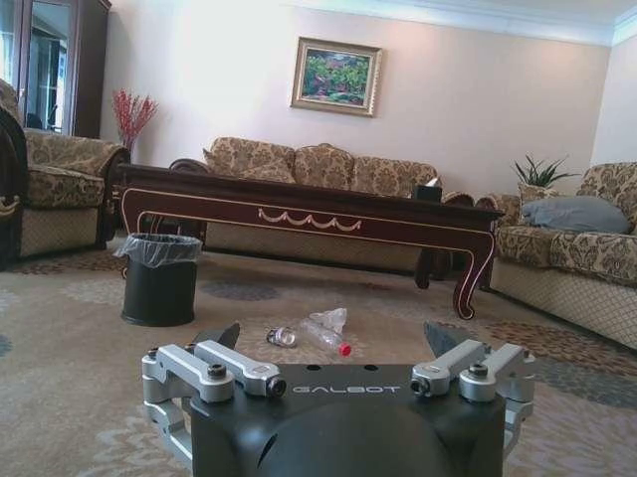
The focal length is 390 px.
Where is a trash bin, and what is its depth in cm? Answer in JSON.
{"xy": [162, 260], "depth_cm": 116.1}
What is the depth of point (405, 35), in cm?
364.4
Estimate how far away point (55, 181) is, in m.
1.770
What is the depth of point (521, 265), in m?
2.202
